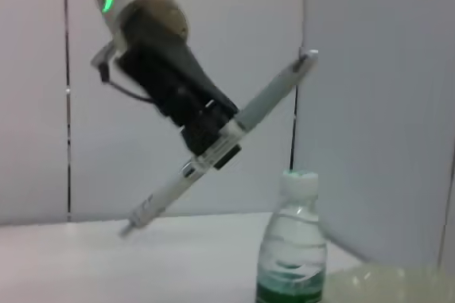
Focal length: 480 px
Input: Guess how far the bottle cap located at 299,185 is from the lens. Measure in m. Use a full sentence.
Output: In this image, the depth of the bottle cap located at 299,185 is roughly 0.398 metres.
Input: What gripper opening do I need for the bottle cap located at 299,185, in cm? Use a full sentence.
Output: The estimated width of the bottle cap located at 299,185 is 3.1 centimetres.
